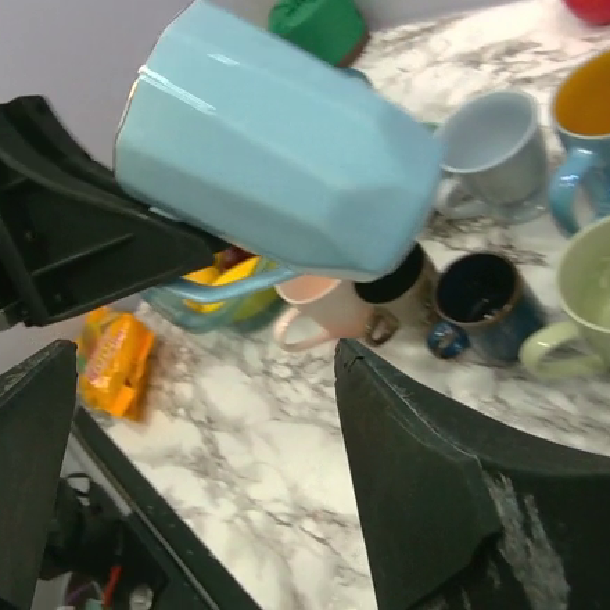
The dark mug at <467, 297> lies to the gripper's right.
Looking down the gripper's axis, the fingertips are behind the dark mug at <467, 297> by 0.191m.
